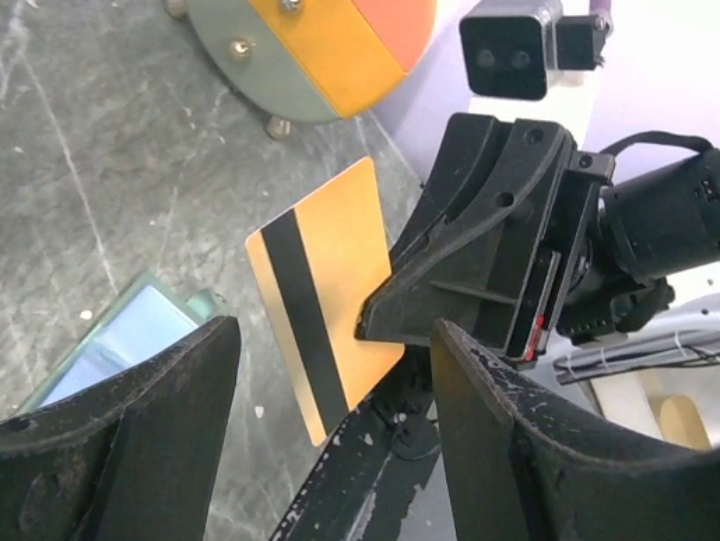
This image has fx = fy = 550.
Point (x=506, y=253) has a depth from the camera of 23.4 cm.
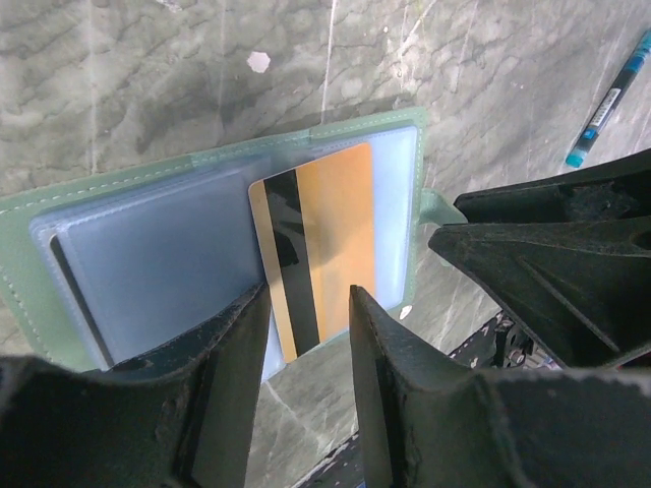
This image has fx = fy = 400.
Point (x=49, y=161) has a depth from the camera of 10.4 cm.
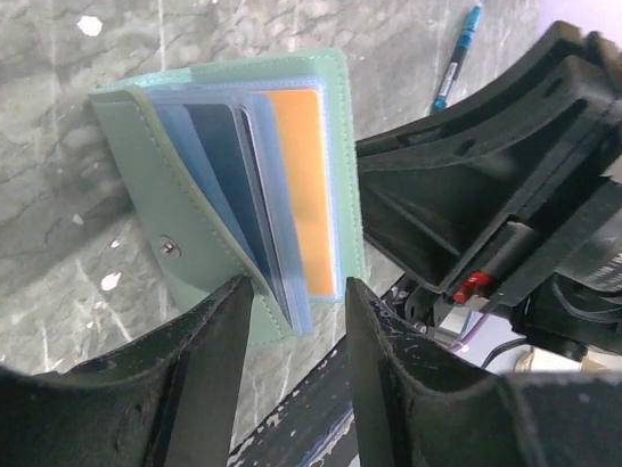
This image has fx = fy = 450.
Point (x=261, y=183) has a depth from the camera of 13.9 cm.
